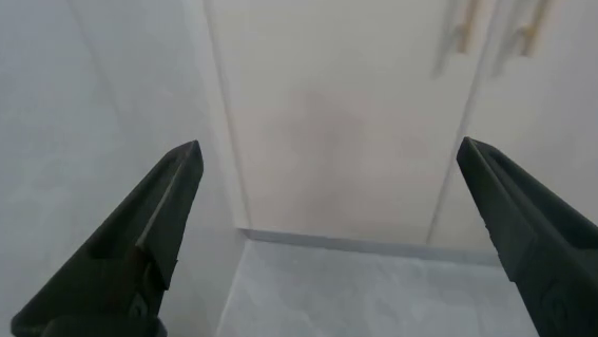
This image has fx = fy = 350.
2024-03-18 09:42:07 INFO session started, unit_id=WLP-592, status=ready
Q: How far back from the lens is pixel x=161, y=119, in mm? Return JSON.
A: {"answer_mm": 481}
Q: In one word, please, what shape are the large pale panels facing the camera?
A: Rectangular
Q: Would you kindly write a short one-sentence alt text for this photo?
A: Two black gripper fingers are open in front of white cabinet doors above a grey floor.
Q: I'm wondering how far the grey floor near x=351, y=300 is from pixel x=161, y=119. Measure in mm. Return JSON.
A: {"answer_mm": 575}
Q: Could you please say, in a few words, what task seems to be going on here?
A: Possibly approaching a closed cabinet
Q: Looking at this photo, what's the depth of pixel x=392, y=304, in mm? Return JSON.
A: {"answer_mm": 777}
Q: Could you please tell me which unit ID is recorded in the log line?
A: WLP-592
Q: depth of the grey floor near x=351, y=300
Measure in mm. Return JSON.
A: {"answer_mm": 790}
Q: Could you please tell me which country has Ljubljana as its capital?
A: Slovenia
